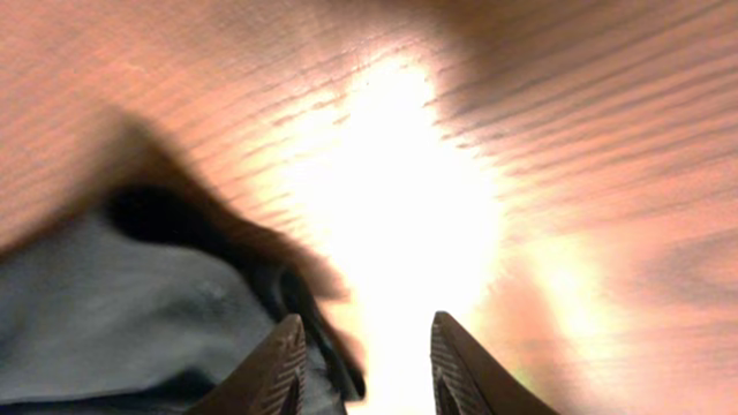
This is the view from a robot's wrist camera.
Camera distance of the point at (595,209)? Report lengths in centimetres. 11.6 cm.
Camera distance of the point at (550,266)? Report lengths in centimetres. 13.3 cm.
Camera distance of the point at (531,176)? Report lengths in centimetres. 11.1 cm.
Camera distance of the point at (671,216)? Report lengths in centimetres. 11.4 cm.
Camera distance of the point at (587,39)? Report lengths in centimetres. 8.6 cm.
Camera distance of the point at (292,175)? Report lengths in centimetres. 11.8 cm.
